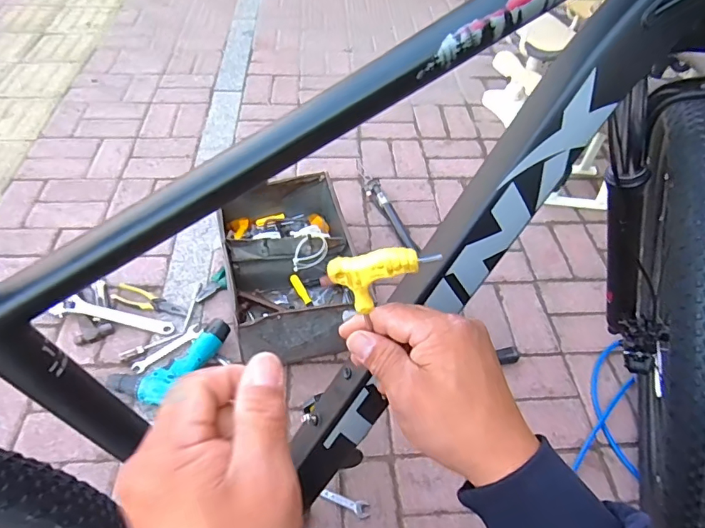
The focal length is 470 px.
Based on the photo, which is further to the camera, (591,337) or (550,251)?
(550,251)

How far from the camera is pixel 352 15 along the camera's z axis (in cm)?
201.0

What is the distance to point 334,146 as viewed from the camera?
1446mm

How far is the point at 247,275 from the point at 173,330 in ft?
0.65

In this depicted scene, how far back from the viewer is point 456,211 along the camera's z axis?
15.96 inches

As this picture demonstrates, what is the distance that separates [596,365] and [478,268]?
0.77 meters

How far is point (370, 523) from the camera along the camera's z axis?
2.672ft

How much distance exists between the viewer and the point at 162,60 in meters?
1.69

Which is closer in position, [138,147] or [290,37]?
[138,147]

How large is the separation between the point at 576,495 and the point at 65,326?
1.03m

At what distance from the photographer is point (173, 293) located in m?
1.09

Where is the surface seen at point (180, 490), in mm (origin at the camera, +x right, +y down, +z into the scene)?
(-76, 99, 208)

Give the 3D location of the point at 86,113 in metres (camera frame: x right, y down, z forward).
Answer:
(-0.825, -0.467, 1.472)

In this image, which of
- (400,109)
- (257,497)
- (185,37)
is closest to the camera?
(257,497)

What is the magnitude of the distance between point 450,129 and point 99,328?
3.776ft

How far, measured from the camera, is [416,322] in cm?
30.3

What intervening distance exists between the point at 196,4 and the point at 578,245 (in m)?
1.76

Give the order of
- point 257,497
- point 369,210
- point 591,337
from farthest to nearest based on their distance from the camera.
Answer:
1. point 369,210
2. point 591,337
3. point 257,497

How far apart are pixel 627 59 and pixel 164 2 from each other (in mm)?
2100

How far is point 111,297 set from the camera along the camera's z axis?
106.4 cm

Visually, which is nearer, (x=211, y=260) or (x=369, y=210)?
(x=211, y=260)

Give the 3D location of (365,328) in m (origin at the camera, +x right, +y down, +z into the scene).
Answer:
(0.009, 0.044, 0.325)

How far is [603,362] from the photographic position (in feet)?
3.33
